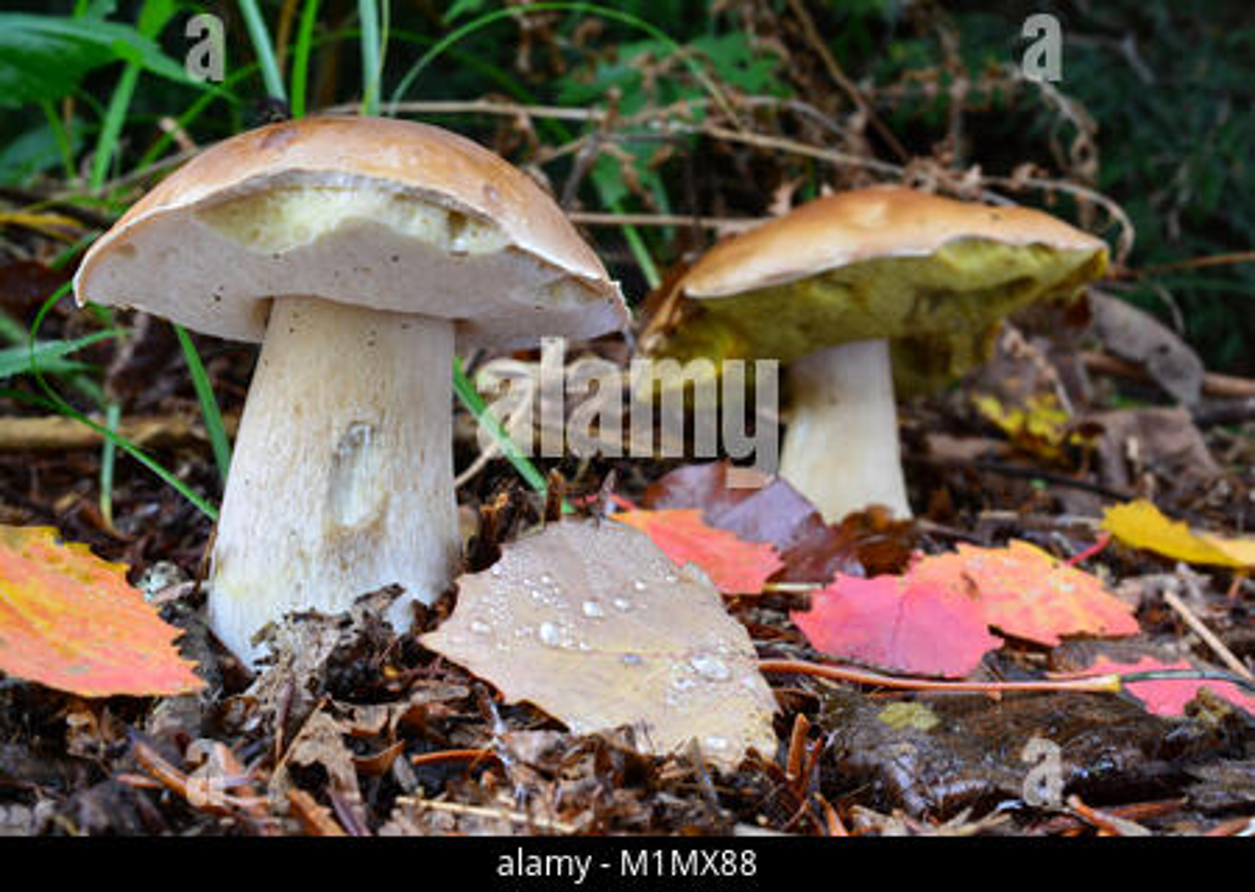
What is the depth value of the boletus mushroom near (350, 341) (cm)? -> ~26.4 cm
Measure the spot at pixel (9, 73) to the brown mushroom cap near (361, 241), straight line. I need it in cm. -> ~19.9 cm
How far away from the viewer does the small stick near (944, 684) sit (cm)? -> ~25.6 cm
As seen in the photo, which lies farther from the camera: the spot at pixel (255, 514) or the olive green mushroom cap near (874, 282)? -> The olive green mushroom cap near (874, 282)
